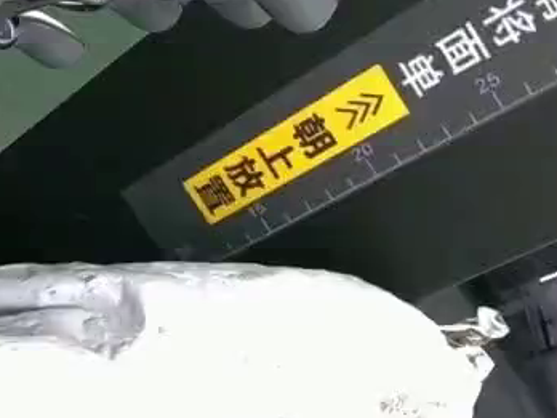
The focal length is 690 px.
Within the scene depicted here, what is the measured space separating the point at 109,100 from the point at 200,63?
4.7 cm

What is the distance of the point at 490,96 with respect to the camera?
26.3 cm

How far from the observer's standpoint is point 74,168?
0.31 m

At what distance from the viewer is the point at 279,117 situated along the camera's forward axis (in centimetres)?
28.3

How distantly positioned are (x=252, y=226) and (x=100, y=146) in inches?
3.10

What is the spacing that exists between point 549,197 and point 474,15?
73 millimetres

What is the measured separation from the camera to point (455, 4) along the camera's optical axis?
0.25 metres

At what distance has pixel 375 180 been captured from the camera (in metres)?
0.28

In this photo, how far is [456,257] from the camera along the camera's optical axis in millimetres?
287

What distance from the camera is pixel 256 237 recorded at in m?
0.30

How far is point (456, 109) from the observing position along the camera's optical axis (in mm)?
267

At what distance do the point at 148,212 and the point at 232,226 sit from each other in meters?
0.04

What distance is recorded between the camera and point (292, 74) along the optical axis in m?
0.28

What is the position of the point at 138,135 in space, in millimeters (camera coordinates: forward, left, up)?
(300, 63, 33)

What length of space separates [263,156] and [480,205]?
87 mm

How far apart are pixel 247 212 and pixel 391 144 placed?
67 millimetres

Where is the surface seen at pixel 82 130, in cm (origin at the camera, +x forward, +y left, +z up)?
(30.6, 9.1, 3.6)

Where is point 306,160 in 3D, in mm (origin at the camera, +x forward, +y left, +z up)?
(287, -10, 20)
